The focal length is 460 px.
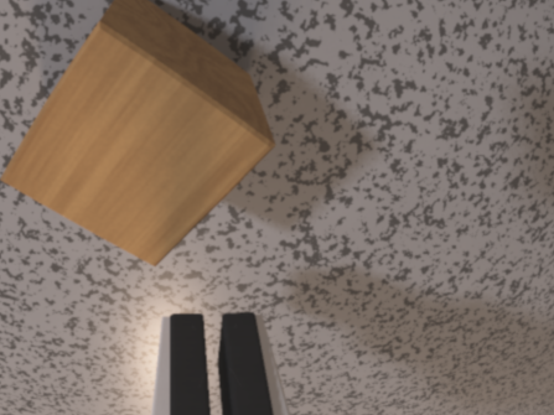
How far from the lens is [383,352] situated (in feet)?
0.689

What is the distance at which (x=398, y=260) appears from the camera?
172mm

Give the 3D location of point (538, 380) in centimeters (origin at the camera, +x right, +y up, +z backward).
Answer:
(18.9, -12.0, -27.9)

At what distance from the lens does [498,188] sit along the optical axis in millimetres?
160

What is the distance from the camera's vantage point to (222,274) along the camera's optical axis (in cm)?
16.1

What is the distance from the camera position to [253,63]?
0.384 feet

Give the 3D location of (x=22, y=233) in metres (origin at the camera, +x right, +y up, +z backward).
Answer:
(-0.083, -0.009, -0.136)

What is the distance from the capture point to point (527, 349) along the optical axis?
24.3 cm

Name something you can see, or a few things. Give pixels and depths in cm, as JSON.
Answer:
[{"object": "cube", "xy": [141, 131], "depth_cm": 8.1}]

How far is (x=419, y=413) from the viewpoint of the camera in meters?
0.264

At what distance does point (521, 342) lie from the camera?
23.5 centimetres

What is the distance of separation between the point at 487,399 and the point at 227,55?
0.920 ft
